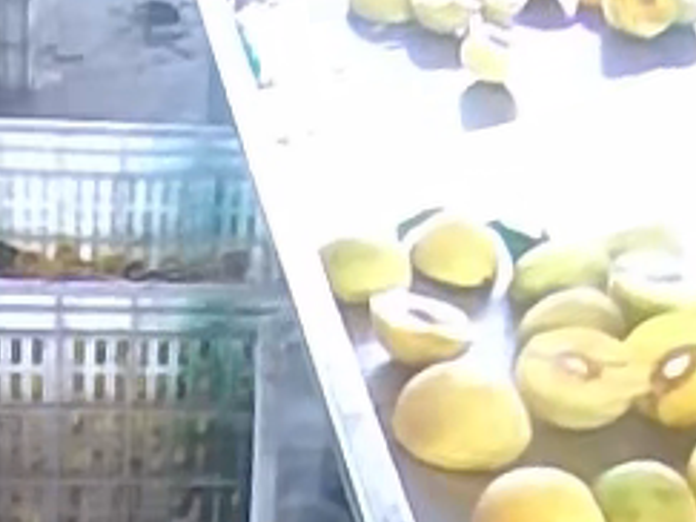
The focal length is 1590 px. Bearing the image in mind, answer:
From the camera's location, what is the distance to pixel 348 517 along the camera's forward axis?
1196 millimetres

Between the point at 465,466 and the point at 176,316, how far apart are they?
1.663 ft

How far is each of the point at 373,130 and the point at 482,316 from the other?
1.156 ft

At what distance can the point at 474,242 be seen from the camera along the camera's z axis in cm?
106.9

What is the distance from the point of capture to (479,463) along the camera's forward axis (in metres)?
0.884

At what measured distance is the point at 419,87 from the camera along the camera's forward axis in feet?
4.946

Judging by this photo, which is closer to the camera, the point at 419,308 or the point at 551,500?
the point at 551,500

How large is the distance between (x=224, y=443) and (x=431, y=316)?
46.2 centimetres

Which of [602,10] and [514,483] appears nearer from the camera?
[514,483]

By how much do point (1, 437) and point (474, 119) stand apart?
515mm

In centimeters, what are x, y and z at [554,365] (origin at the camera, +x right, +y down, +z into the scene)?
(11.7, 6.0, 91.9)

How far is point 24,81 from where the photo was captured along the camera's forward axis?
2470mm

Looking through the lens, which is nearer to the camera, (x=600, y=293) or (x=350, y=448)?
(x=350, y=448)

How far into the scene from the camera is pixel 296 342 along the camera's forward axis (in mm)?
1309

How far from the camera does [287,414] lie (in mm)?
1329

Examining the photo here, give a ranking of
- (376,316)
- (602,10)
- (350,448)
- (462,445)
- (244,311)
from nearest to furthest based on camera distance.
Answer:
(350,448) → (462,445) → (376,316) → (244,311) → (602,10)

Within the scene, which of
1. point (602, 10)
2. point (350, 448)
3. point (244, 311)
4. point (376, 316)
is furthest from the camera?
point (602, 10)

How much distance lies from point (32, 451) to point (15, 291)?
0.167 meters

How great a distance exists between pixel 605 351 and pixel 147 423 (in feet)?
1.860

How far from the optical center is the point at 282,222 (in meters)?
1.095

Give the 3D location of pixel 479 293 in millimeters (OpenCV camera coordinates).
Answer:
(88, 22, 1077)

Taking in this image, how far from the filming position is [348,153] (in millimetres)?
1322

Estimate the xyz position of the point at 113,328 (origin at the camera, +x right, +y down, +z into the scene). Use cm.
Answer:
(-20.1, 5.7, 134.7)
